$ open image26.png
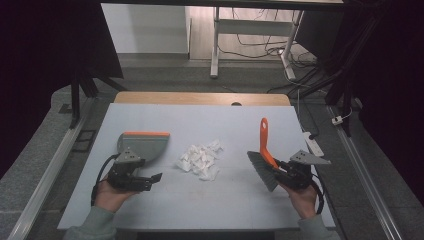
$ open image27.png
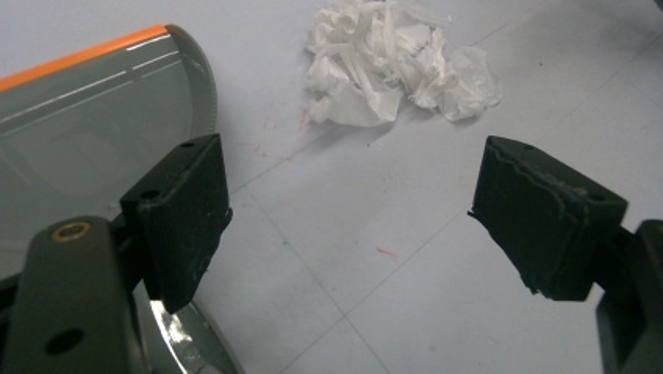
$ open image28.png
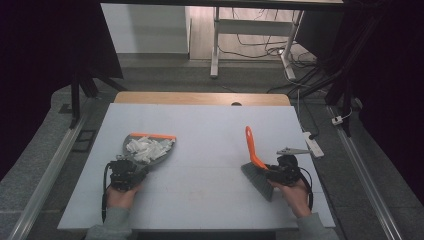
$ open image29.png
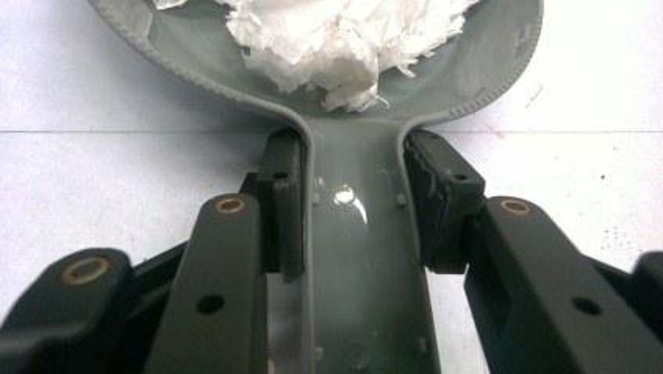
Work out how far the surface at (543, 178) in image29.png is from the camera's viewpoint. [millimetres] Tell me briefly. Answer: About 141 millimetres from the camera.
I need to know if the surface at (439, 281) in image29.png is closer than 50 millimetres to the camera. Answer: No
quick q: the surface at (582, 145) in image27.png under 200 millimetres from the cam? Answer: No
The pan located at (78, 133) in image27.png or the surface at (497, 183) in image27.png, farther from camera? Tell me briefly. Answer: The pan located at (78, 133) in image27.png is deeper.
